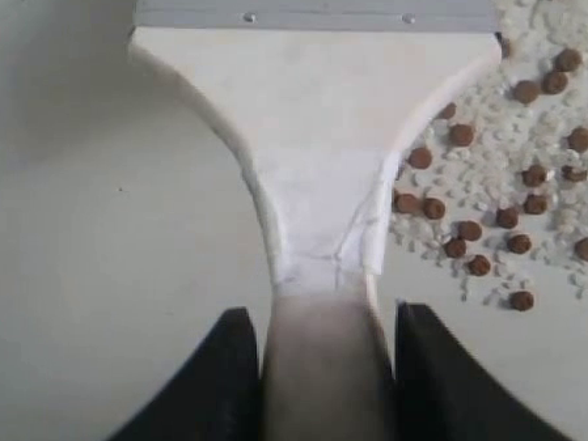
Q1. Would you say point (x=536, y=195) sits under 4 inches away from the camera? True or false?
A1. False

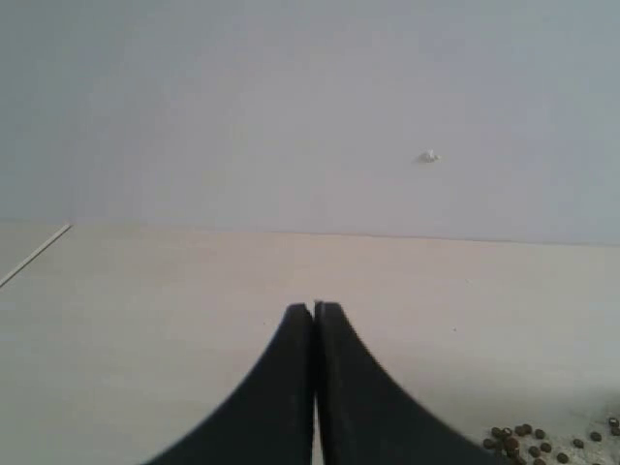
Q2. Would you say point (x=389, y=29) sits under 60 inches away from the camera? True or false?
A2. True

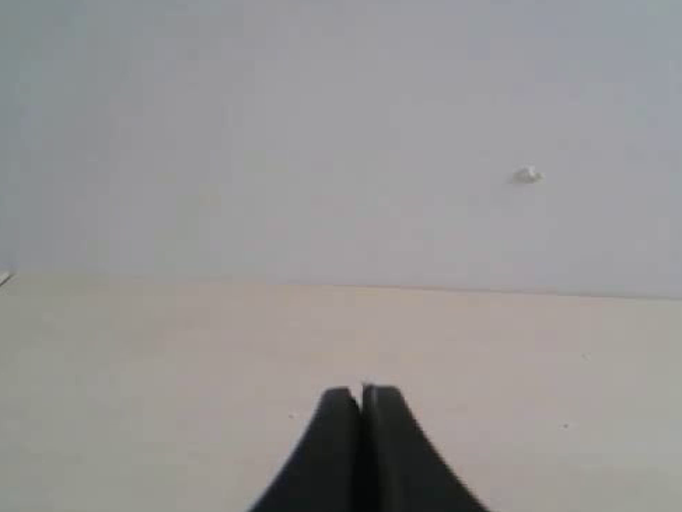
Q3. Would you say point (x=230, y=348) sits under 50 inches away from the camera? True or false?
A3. True

